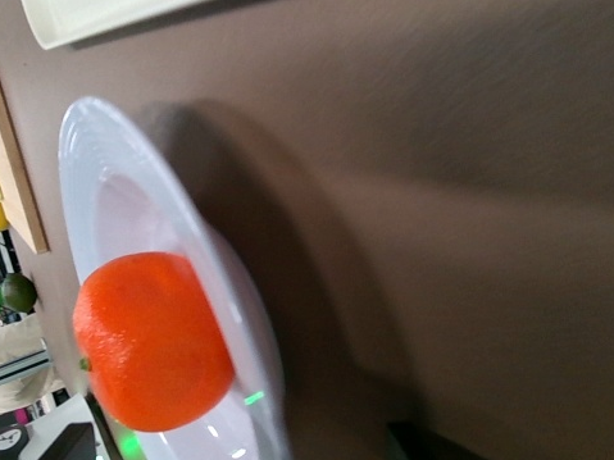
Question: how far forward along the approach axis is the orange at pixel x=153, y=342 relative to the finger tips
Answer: around 2.0 centimetres

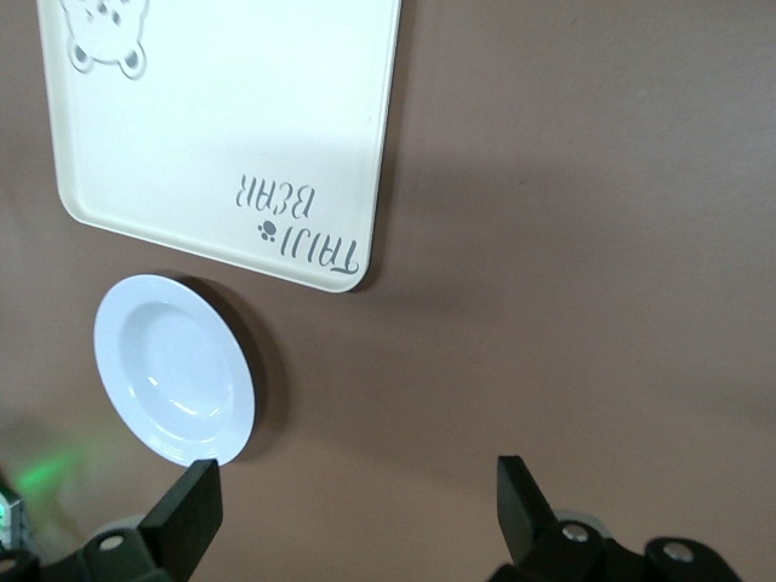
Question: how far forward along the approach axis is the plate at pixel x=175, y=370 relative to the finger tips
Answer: around 34.4 centimetres

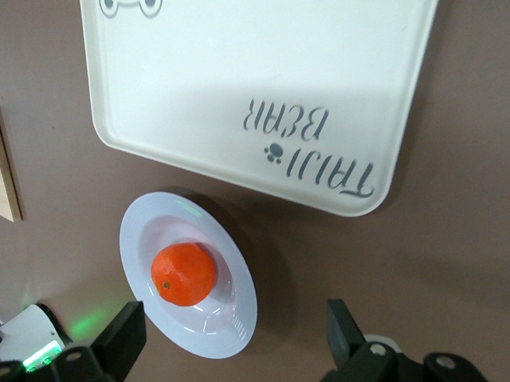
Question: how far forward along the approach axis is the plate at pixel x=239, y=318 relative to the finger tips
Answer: around 17.1 centimetres

